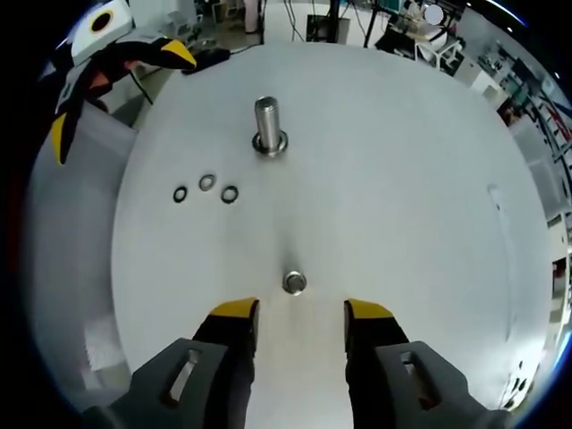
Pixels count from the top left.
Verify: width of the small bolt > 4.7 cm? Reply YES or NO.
NO
